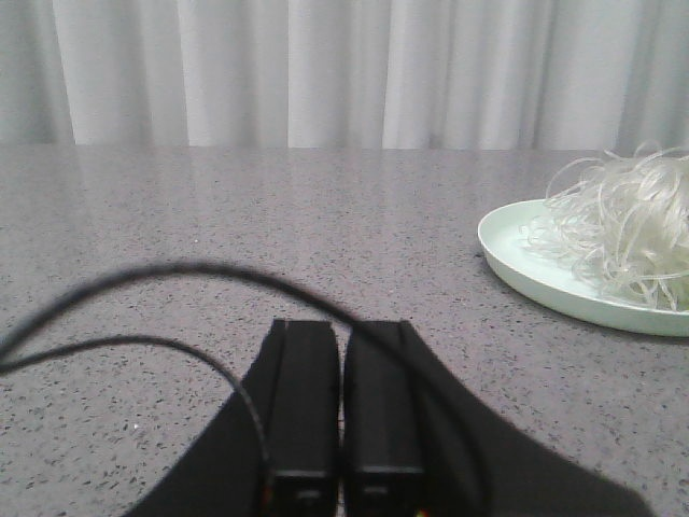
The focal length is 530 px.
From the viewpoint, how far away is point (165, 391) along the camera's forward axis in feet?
0.808

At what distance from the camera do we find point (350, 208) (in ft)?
1.584

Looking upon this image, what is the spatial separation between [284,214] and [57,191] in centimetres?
24.2

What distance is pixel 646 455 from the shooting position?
210 mm

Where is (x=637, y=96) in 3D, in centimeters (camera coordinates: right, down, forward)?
(38.2, -18.0, 69.6)

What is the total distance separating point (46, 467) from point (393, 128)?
0.571m

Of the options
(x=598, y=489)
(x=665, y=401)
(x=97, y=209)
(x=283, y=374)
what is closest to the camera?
(x=598, y=489)

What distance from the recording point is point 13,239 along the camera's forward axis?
0.413 metres

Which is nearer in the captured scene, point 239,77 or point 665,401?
point 665,401

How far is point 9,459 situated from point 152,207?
0.303 meters

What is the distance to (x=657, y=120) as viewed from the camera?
2.320 feet

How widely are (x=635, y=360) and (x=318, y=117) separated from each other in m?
0.518

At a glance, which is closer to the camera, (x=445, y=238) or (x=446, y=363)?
(x=446, y=363)

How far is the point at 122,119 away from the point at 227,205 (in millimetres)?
321

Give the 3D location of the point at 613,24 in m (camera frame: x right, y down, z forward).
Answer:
(0.323, -0.254, 0.643)

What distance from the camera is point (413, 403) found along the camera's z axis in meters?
0.091

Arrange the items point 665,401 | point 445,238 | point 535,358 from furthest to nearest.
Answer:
point 445,238 > point 535,358 > point 665,401

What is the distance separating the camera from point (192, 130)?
703 millimetres

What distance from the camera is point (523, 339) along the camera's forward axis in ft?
0.936

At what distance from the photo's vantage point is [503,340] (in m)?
0.284

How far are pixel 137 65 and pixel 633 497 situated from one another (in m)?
0.748

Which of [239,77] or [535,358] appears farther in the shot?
[239,77]

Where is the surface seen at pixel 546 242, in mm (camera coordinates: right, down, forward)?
(151, 6, 399)
